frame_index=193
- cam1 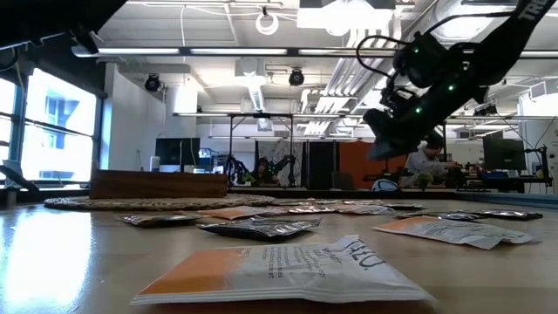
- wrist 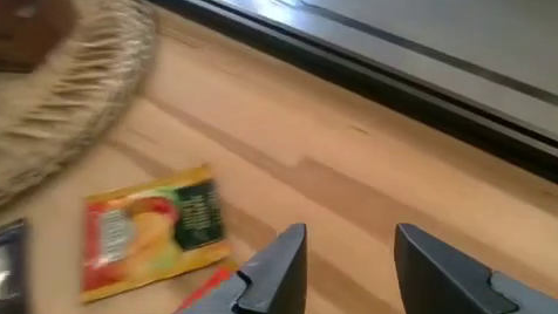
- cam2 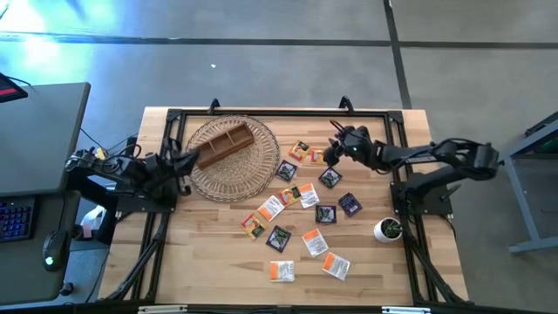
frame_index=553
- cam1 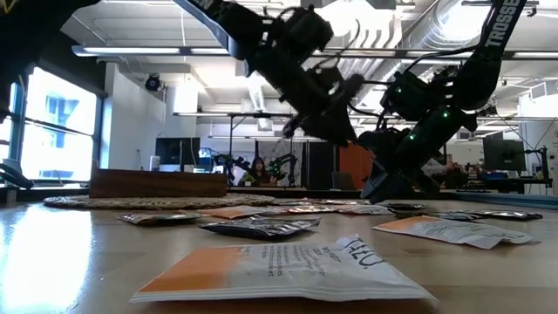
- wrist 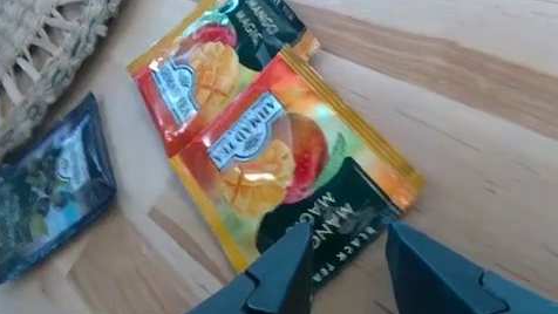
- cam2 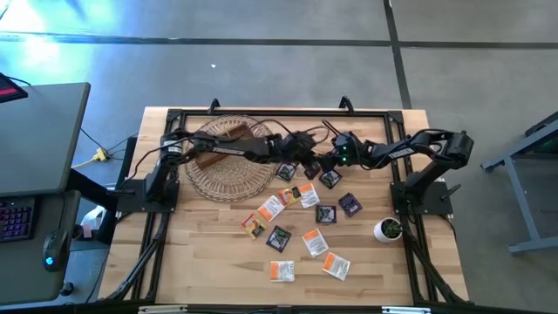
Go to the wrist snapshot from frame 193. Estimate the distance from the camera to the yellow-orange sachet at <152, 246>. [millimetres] 213 millimetres
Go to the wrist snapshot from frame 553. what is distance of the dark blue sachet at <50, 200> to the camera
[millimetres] 184 millimetres
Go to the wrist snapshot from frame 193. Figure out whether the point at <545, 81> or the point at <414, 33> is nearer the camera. The point at <545, 81>
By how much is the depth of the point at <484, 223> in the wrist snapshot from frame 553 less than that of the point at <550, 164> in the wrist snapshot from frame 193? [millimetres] 121 millimetres
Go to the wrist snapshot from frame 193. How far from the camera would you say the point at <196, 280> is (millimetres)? 199 millimetres
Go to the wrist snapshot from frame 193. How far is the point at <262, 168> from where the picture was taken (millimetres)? 246 millimetres
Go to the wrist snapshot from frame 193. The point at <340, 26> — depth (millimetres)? 1857 millimetres
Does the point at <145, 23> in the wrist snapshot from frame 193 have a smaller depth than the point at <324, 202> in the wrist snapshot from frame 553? No
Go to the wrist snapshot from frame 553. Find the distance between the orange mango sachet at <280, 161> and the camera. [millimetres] 132 millimetres
